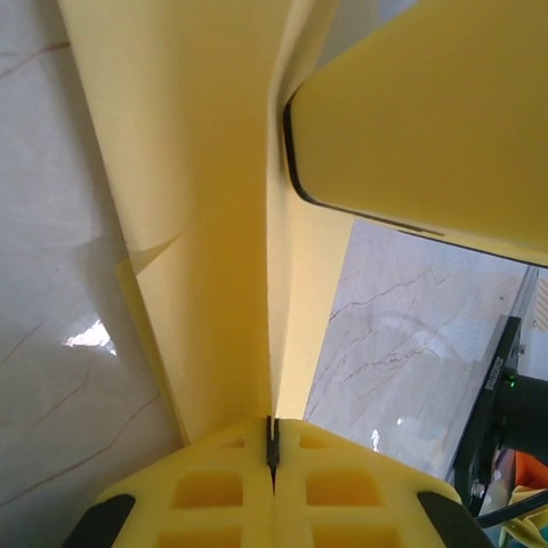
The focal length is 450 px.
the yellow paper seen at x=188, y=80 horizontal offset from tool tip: left 13 mm
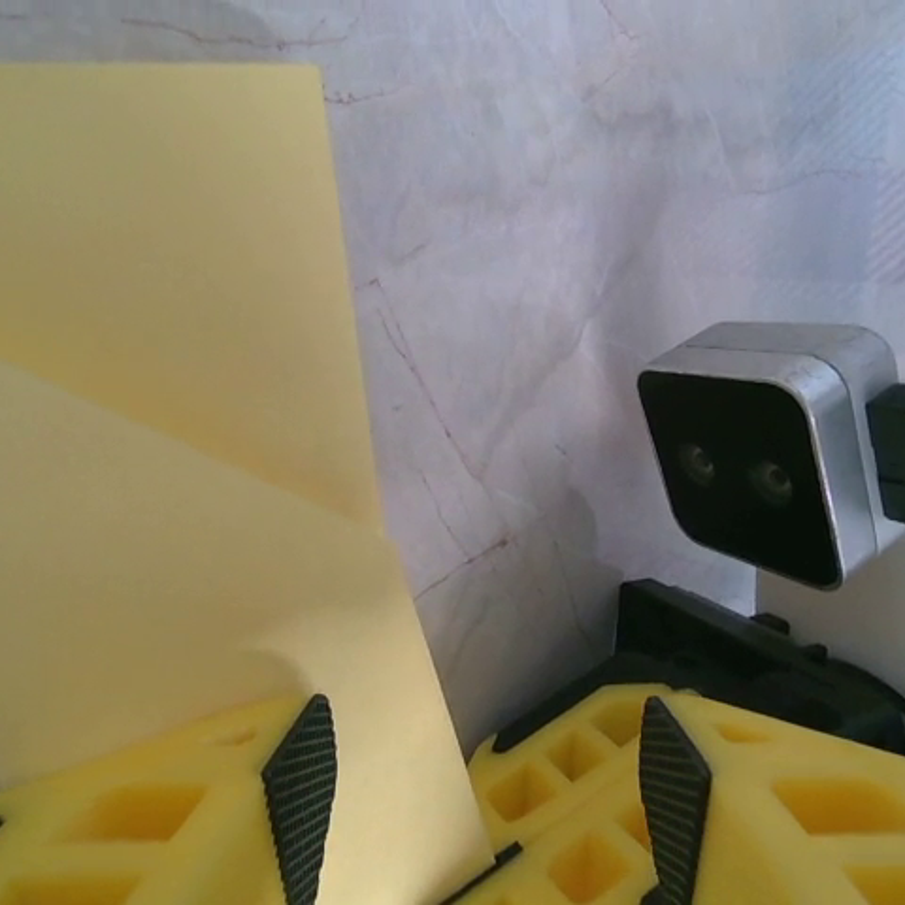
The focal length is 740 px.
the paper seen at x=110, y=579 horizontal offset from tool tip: left 40 mm
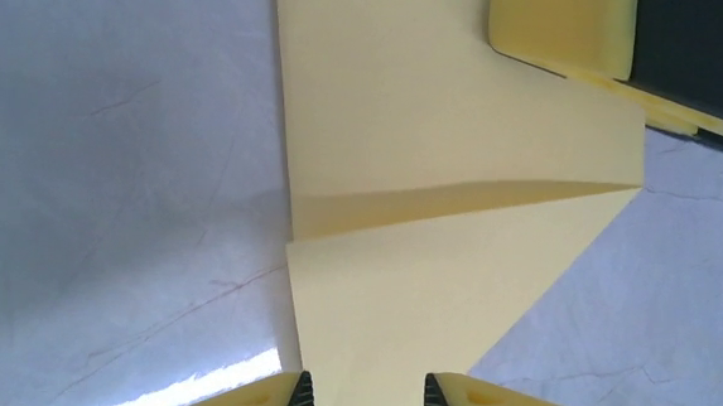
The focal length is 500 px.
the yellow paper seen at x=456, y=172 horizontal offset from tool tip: right 29 mm
